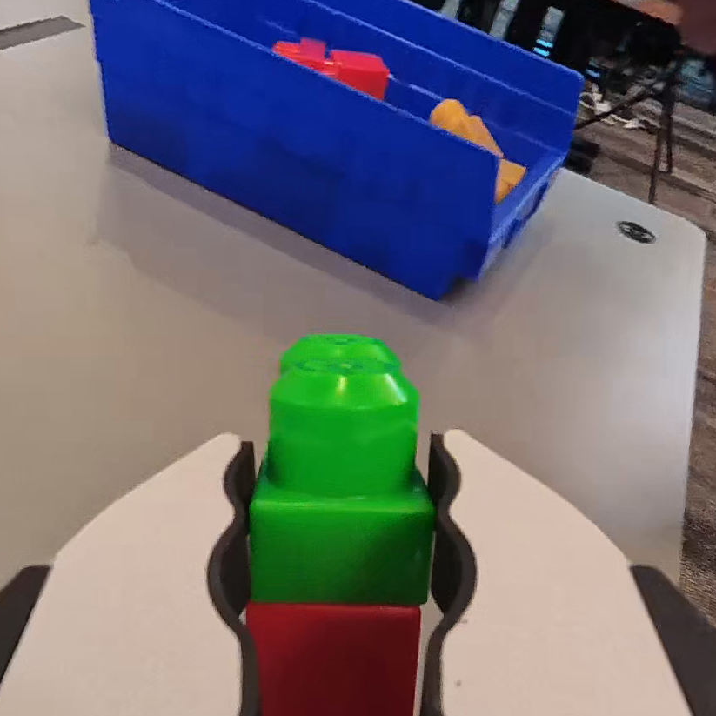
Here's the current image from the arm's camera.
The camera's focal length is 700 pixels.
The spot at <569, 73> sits 0.569 metres from the camera.
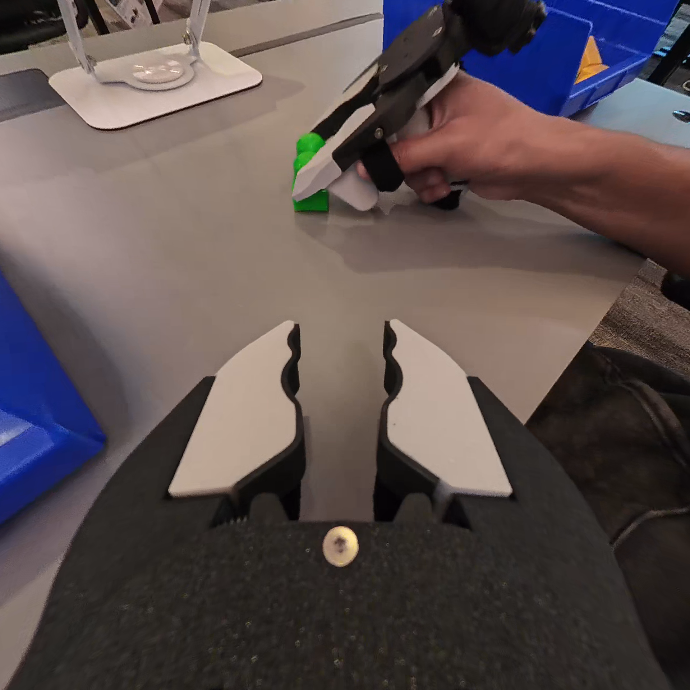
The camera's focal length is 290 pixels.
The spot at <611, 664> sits 0.038 metres from the camera.
